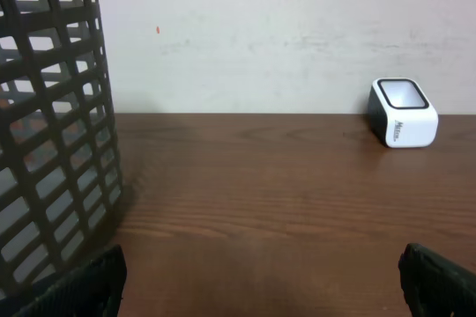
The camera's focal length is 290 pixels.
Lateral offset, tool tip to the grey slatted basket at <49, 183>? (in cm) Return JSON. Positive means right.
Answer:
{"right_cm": -15.5}
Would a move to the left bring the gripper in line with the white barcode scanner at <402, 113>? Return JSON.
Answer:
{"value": false}
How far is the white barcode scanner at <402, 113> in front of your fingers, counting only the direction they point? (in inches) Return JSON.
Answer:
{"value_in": 14.9}
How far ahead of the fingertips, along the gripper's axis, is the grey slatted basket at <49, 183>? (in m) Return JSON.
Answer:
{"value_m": 0.109}
